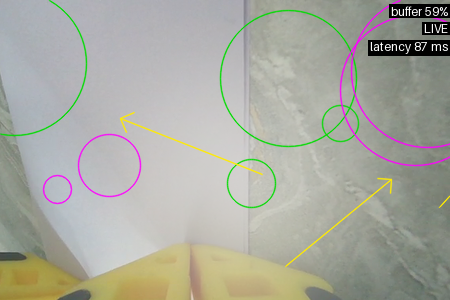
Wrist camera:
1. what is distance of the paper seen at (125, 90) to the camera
8.6 cm
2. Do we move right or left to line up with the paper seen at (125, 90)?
left
